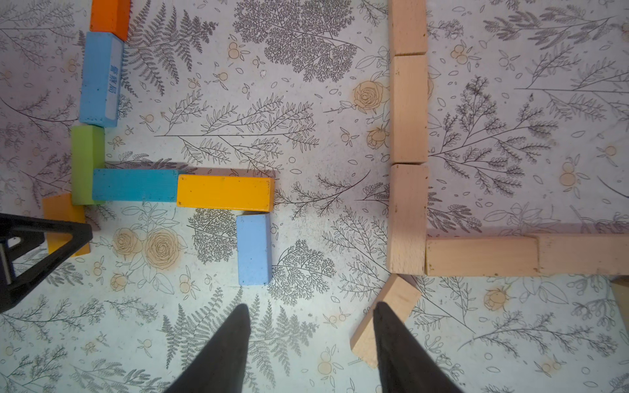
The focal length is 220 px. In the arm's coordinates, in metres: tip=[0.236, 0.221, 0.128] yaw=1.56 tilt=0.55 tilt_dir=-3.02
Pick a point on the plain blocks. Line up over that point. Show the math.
Plain blocks: at (408, 108)
Spot straight below the gripper: (322, 259)
Error right in the picture ~ 0.077 m
Error up in the picture ~ 0.129 m
Picture right, in the arm's axes = (cos(yaw), sin(yaw)) = (cos(1.56), sin(1.56)) = (0.011, 1.000)
Picture up, in the arm's axes = (-sin(yaw), cos(yaw)) = (-1.000, 0.011)
Move = error right * picture right + error up * picture up = 0.077 * (0.011, 1.000) + 0.129 * (-1.000, 0.011) = (-0.128, 0.078) m
Goal = tip + move = (0.236, 0.221) + (-0.128, 0.078) = (0.108, 0.299) m
Length of the move = sqrt((-0.128)**2 + 0.078**2) = 0.150 m
Already lined up (within 0.02 m)? 0.150 >= 0.02, so no
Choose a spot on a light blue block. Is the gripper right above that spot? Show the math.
Light blue block: at (99, 77)
Spot straight below the gripper: (322, 259)
Error right in the picture ~ -0.225 m
Error up in the picture ~ 0.167 m
Picture right, in the arm's axes = (cos(yaw), sin(yaw)) = (cos(1.56), sin(1.56)) = (0.011, 1.000)
Picture up, in the arm's axes = (-sin(yaw), cos(yaw)) = (-1.000, 0.011)
Move = error right * picture right + error up * picture up = -0.225 * (0.011, 1.000) + 0.167 * (-1.000, 0.011) = (-0.169, -0.223) m
Goal = tip + move = (0.236, 0.221) + (-0.169, -0.223) = (0.067, -0.002) m
Length of the move = sqrt((-0.169)**2 + (-0.223)**2) = 0.280 m
Lined up (within 0.02 m)? 0.280 >= 0.02, so no
